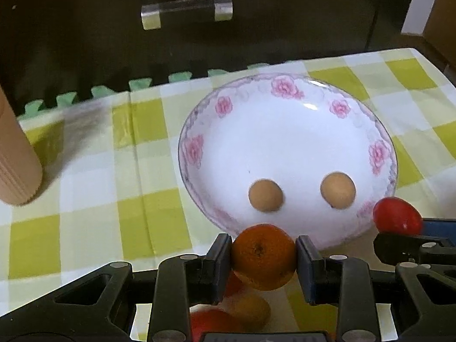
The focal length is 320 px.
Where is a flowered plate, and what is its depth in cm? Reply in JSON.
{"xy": [353, 119], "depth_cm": 29.9}
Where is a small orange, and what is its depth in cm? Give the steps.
Pixel: (263, 256)
Edges: (263, 224), (263, 291)
Span in the image = 291 − 224 = 67 px
Real span ≈ 3.1 cm
Distance = focal length × real span ÷ span in the image = 320 × 3.1 ÷ 67 = 14.8 cm
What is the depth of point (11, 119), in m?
0.193
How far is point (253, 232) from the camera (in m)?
0.145
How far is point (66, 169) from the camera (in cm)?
26.3
